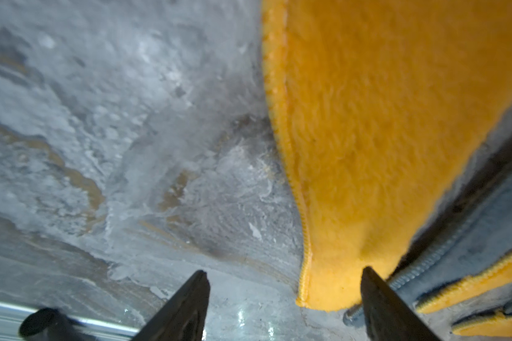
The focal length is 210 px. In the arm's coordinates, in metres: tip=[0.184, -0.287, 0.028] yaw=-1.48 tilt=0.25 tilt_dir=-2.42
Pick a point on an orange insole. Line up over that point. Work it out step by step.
Orange insole: pixel (394, 116)
Going straight down, the gripper lands at: (281, 249)
Error right in the image ≈ 0.034 m
Error up in the image ≈ 0.071 m
Image right, in the arm's axes = (cos(yaw), sin(yaw)) = (cos(-1.48), sin(-1.48)) = (0.091, -0.996)
Image up, in the arm's axes = (-sin(yaw), cos(yaw)) = (0.996, 0.091)
Move = error right × image right + error up × image up = 0.034 × (0.091, -0.996) + 0.071 × (0.996, 0.091) = (0.074, -0.027) m
New position = tip + move = (0.184, -0.287) + (0.074, -0.027) = (0.258, -0.314) m
Distance to move = √(0.074² + (-0.027)²) = 0.079 m
Lined up already (within 0.02 m)? 0.079 ≥ 0.02, so no
